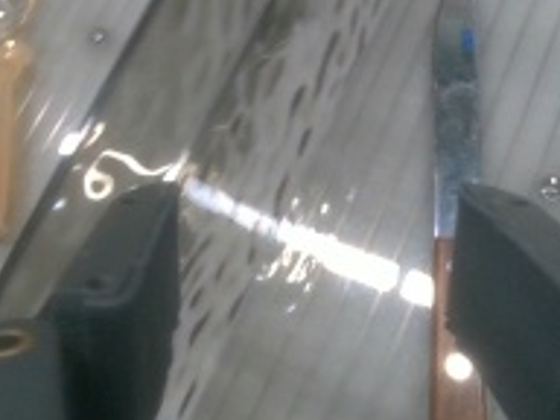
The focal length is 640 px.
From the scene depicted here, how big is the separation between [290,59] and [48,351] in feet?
0.40

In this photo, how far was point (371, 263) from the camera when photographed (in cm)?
20.2

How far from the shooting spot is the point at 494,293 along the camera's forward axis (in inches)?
3.48

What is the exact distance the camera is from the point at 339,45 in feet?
0.66

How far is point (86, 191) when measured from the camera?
15.6 centimetres

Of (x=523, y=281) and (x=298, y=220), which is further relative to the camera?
(x=298, y=220)

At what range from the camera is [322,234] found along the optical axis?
20.8 centimetres

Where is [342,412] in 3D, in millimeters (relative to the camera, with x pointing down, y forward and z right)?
(59, 188, 18)

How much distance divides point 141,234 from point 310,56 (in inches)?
4.35

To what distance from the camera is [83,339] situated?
0.07 metres

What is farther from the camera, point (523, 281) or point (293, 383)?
point (293, 383)

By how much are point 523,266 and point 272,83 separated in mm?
102

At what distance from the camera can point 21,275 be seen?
0.478 ft

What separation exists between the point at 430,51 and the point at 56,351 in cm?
18.8

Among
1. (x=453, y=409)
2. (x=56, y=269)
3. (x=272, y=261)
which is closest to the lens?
(x=56, y=269)

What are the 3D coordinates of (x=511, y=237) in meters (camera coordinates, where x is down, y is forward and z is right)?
(0.004, 0.083, 0.030)

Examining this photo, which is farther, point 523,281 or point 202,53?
point 202,53

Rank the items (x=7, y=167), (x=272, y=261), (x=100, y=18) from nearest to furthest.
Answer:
(x=272, y=261)
(x=7, y=167)
(x=100, y=18)

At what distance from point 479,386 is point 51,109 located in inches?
7.32

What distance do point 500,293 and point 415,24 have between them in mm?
162

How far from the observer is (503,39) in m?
0.22

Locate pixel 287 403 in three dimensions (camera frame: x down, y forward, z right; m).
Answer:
(0.058, 0.192, 0.002)

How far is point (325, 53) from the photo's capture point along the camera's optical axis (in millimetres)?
192
